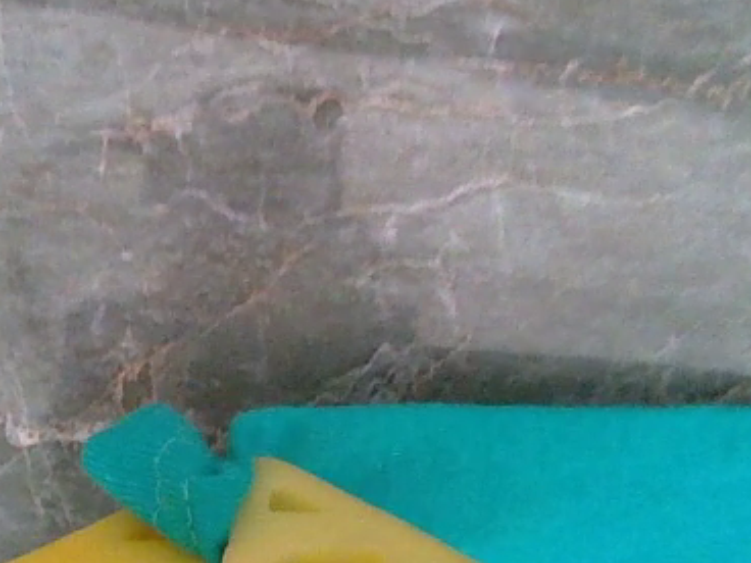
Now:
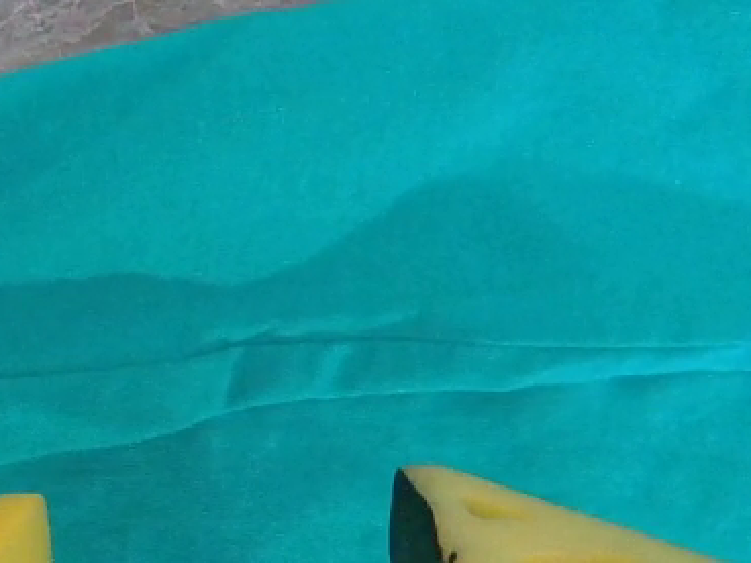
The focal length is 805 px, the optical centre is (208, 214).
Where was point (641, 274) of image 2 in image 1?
out of view
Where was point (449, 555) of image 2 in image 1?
on the gripper
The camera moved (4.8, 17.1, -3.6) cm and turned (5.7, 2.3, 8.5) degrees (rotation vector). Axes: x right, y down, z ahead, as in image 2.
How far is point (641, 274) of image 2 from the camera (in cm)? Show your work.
Match in image 1: out of view, so can't triangulate
Depth by eye ~ 14.0 cm
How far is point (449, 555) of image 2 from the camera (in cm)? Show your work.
Match in image 1: it moves with the camera, so can't triangulate
Depth by eye ~ 7.2 cm
